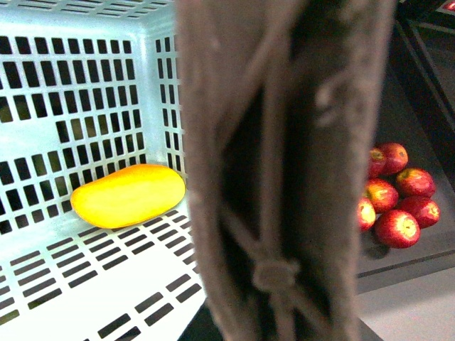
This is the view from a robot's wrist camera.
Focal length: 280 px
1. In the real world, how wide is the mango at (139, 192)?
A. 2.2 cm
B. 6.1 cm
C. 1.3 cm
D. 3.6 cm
B
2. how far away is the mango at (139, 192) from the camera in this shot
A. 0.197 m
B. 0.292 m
B
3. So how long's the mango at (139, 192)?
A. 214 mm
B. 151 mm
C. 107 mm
C
